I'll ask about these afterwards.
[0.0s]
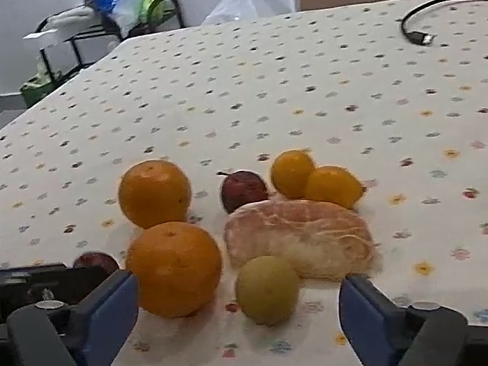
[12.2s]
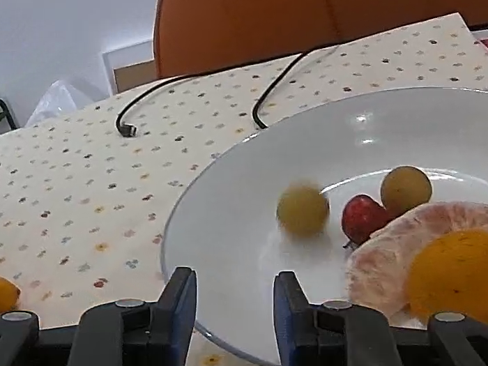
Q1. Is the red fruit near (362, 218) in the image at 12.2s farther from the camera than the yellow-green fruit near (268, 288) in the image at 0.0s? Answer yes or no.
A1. Yes

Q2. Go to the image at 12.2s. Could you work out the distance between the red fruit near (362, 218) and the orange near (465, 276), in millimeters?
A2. Roughly 76 millimeters

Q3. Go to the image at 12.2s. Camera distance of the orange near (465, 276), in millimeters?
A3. Roughly 159 millimeters

